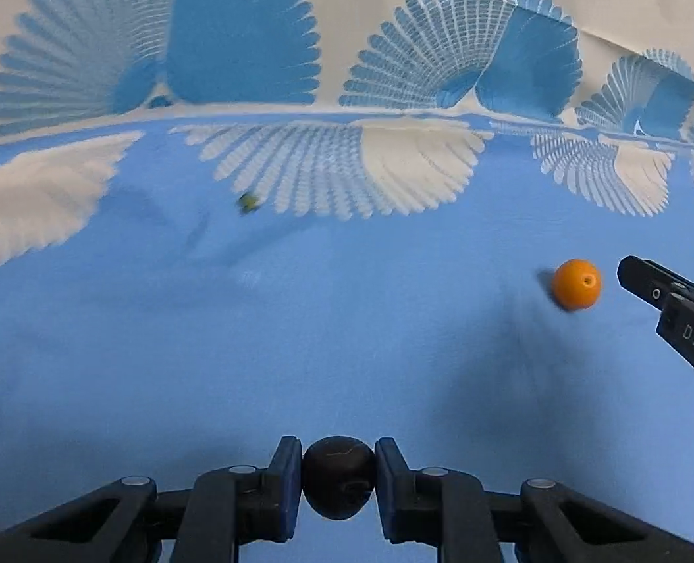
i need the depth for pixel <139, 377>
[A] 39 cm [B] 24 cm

B

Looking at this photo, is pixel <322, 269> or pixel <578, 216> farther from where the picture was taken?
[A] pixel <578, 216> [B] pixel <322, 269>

A

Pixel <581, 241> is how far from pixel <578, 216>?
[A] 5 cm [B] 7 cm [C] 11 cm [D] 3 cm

D

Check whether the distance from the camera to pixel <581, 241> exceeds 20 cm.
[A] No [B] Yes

B

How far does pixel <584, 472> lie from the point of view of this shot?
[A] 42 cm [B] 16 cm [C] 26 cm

C

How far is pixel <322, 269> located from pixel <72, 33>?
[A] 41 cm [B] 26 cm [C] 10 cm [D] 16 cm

B

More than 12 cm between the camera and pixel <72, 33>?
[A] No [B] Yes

B

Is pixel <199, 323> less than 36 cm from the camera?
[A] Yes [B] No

A

